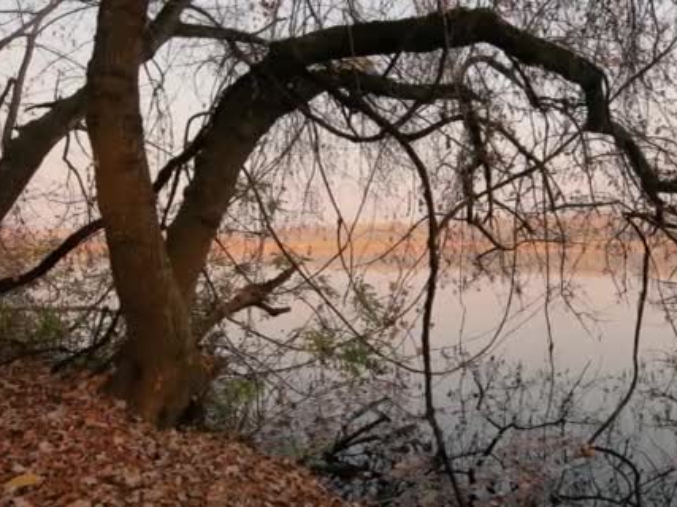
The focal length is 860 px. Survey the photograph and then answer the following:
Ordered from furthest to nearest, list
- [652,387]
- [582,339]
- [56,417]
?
1. [582,339]
2. [652,387]
3. [56,417]

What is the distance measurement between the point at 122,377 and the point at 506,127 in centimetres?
266

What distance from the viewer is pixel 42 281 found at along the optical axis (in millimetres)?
8775

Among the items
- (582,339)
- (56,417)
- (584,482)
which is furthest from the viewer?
(582,339)

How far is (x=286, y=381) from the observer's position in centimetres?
817

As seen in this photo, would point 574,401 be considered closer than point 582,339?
Yes

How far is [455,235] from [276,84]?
4.90 ft

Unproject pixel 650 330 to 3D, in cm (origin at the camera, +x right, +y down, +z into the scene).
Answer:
(420, 104, 1141)

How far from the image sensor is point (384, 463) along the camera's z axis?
7.24m

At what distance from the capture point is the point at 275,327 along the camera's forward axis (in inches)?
457

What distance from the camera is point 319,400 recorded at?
854cm

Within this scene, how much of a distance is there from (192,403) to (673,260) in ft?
11.2

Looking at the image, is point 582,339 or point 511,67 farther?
point 582,339

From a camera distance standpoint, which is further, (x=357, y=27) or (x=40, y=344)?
(x=40, y=344)

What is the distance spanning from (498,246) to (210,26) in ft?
9.22

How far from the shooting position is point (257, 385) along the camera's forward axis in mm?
7431

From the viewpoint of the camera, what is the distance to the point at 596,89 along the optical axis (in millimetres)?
4622

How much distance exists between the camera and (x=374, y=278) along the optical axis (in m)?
8.98

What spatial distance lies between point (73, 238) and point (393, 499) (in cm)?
294

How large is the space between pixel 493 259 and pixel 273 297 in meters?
2.51

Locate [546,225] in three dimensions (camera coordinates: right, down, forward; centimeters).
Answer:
(118, -16, 484)

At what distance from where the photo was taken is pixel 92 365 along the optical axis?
6.27 m

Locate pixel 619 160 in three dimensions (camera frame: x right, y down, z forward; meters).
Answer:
(1.65, -0.54, 4.99)
